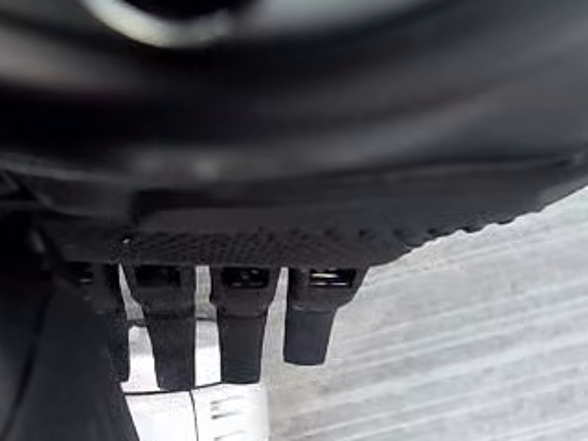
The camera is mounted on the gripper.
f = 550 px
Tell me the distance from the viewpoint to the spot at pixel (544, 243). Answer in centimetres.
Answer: approximately 68 cm
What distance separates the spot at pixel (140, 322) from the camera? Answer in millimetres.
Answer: approximately 186 mm
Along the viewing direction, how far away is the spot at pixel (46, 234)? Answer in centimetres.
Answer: approximately 7 cm
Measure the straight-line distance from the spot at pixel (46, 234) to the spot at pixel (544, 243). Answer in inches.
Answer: approximately 27 in
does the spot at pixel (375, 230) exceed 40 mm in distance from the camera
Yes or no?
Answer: yes
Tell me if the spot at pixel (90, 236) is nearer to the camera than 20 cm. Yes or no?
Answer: yes
